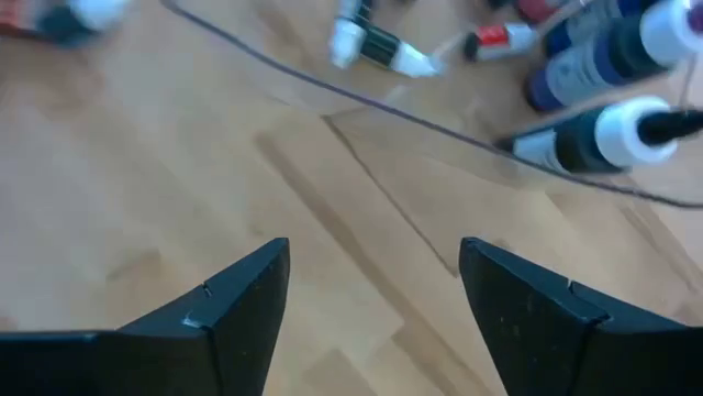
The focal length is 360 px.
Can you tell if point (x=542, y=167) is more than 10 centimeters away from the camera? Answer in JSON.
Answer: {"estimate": true}
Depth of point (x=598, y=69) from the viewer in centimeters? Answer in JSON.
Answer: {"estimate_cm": 18.3}
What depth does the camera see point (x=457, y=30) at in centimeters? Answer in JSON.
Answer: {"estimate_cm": 24.1}
